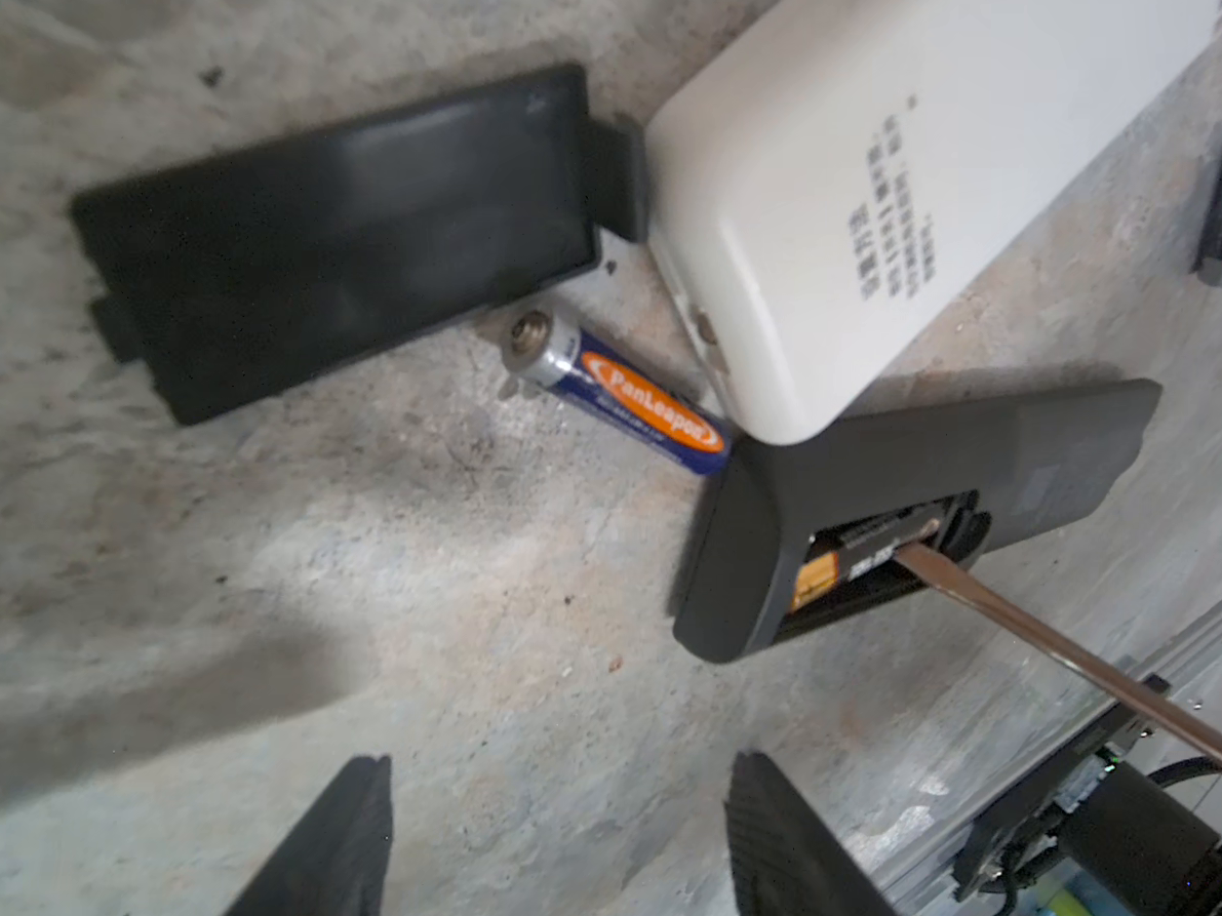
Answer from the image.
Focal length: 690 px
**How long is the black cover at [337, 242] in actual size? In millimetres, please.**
57 millimetres

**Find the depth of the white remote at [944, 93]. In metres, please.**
0.087 metres

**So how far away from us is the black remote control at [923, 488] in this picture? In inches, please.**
5.5 inches

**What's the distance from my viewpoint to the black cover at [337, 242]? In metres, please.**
0.073 metres

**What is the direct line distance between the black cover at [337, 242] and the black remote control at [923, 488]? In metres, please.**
0.122 metres

